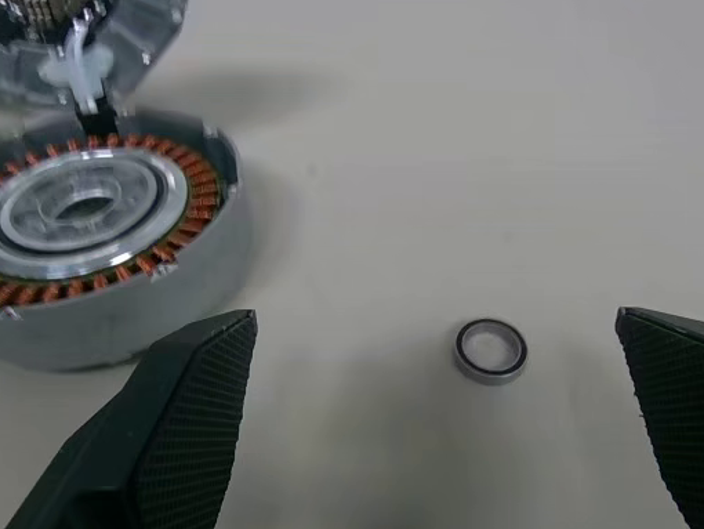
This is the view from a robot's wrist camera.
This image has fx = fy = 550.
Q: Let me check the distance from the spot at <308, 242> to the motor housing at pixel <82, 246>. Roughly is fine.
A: 6 cm
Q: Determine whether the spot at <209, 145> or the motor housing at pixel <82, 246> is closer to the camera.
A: the motor housing at pixel <82, 246>
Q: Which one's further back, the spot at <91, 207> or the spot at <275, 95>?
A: the spot at <275, 95>
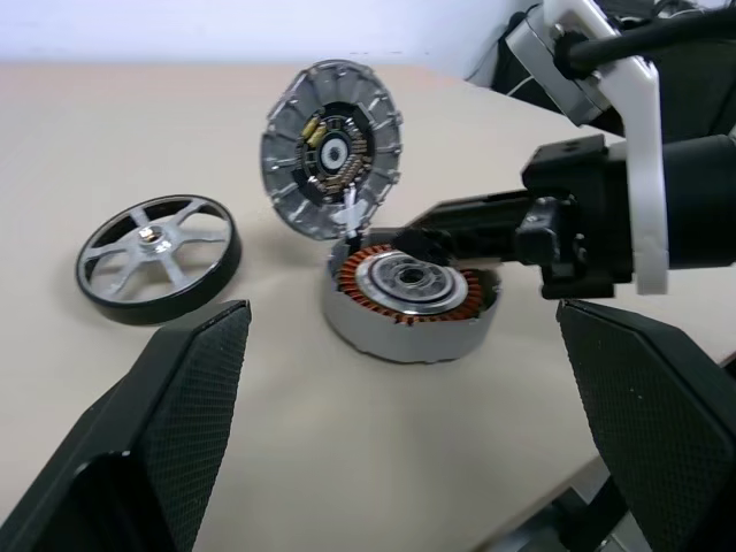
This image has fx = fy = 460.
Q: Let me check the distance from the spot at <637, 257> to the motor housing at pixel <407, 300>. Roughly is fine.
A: 10 cm
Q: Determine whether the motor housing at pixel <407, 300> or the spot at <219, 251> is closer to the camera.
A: the motor housing at pixel <407, 300>
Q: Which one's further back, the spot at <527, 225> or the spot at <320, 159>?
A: the spot at <320, 159>
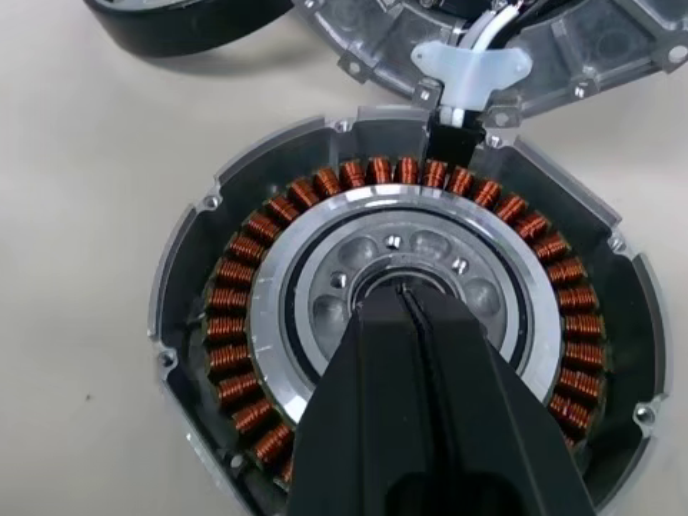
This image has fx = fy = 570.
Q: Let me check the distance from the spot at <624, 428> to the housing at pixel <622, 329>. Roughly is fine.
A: 2 cm
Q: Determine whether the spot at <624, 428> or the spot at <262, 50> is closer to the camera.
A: the spot at <624, 428>
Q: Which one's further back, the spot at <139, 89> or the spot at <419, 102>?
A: the spot at <139, 89>
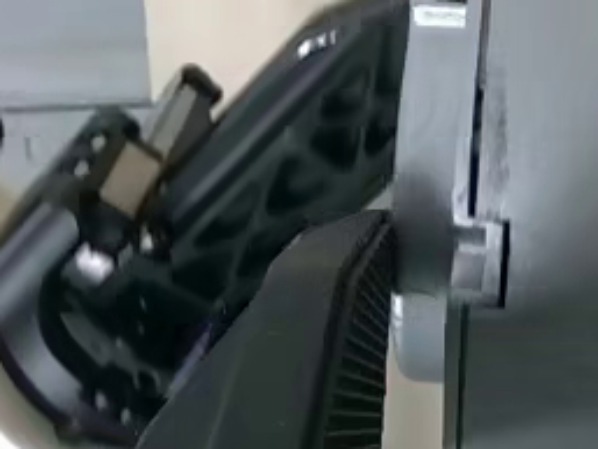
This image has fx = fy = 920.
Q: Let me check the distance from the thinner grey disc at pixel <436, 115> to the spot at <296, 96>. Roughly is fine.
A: 5 cm
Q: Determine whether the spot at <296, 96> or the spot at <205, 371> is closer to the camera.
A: the spot at <205, 371>
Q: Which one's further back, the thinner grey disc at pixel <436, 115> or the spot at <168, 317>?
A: the spot at <168, 317>
